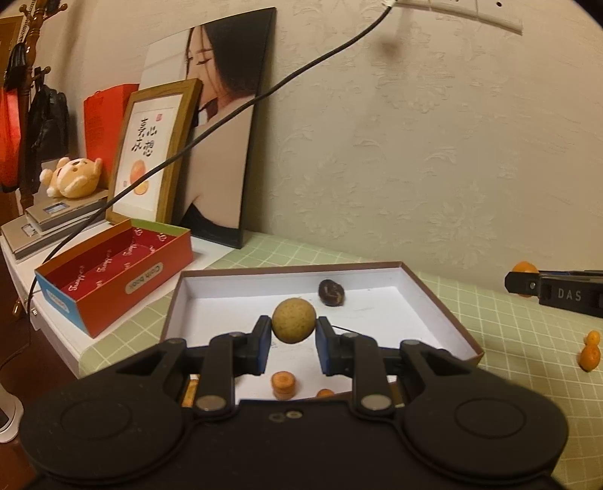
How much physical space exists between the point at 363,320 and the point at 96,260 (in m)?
0.477

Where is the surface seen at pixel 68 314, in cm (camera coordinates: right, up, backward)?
(-31.7, -8.1, -28.8)

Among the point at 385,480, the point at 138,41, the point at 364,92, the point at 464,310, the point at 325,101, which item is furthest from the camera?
the point at 138,41

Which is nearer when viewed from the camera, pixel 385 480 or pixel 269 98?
pixel 385 480

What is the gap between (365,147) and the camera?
460 millimetres

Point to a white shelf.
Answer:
(56, 328)

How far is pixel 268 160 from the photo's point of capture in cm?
54.4

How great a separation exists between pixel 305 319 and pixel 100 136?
2.730 ft

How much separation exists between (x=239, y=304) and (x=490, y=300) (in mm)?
417

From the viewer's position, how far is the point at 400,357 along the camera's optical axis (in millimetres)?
92

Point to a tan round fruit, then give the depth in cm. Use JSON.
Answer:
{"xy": [294, 320], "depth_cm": 14.6}

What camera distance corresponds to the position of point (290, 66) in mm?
443

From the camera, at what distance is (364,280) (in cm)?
41.5

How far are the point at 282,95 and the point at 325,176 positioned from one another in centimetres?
18.3

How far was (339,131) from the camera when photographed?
46.5cm

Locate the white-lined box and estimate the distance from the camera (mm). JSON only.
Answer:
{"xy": [395, 314], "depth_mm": 372}

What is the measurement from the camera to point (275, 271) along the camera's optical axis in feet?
1.271

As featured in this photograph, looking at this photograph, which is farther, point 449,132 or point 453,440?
point 449,132

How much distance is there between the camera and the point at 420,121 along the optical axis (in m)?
0.400

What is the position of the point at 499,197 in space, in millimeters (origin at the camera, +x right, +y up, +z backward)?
(357, 103, -388)
